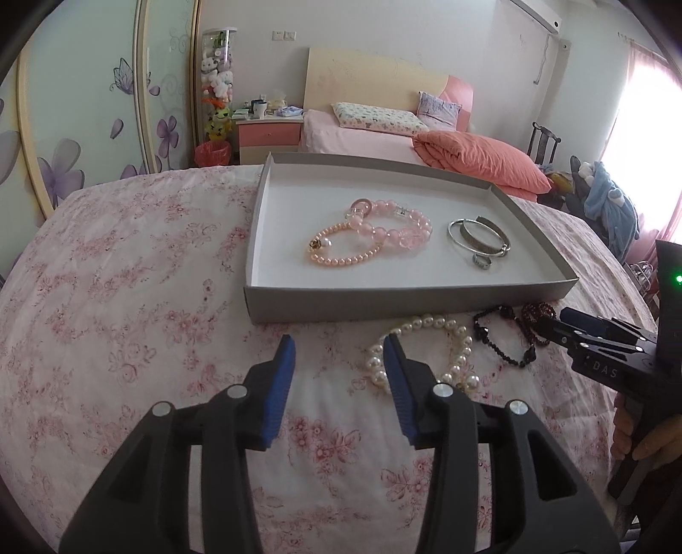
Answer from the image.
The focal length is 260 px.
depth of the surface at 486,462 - 109mm
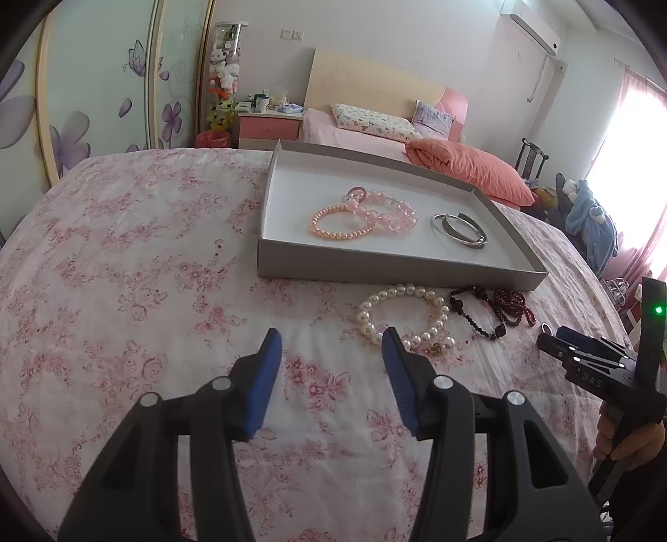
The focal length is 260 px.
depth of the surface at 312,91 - 1625mm
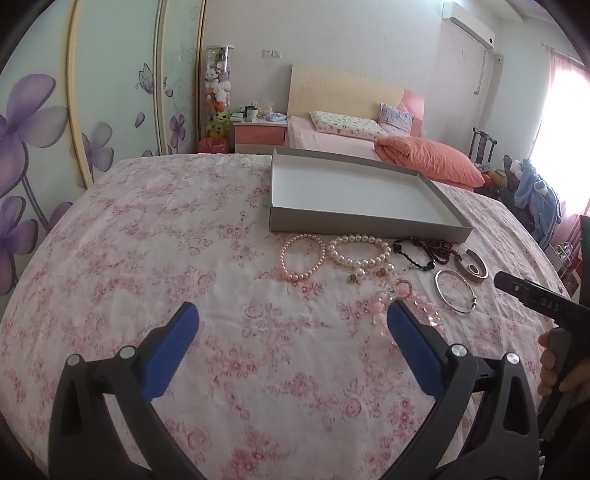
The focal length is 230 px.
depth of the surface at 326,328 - 182mm
